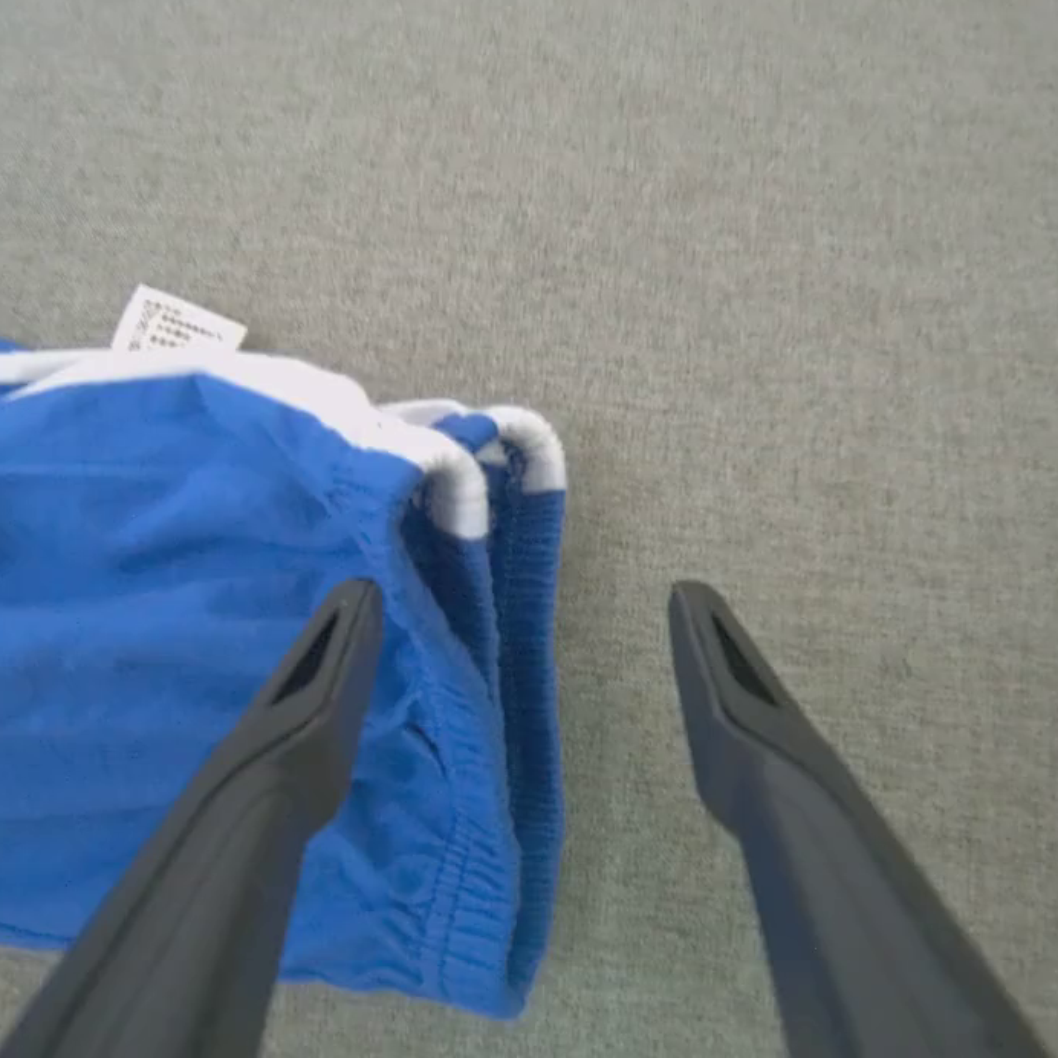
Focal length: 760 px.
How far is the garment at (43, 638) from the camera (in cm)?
15.6
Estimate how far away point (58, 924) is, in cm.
14.7
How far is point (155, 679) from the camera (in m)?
0.139
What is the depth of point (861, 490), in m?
0.174
